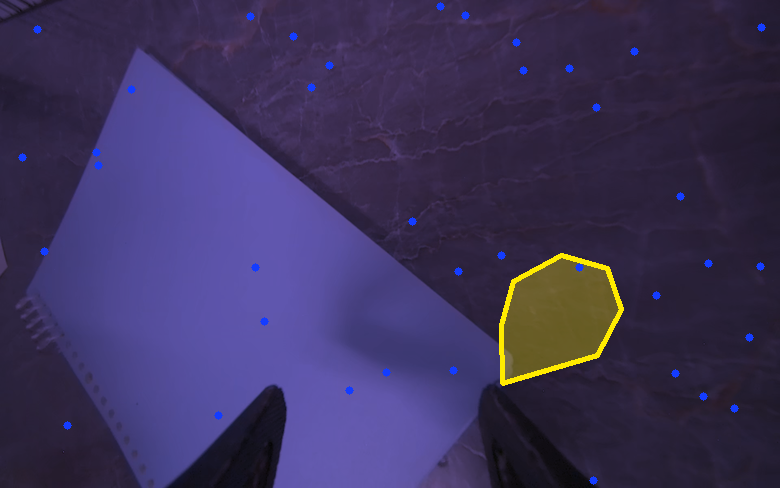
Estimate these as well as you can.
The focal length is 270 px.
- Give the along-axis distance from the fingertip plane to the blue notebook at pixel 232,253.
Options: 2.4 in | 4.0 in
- 2.4 in
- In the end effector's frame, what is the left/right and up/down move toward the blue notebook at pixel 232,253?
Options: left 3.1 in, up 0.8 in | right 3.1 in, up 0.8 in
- left 3.1 in, up 0.8 in
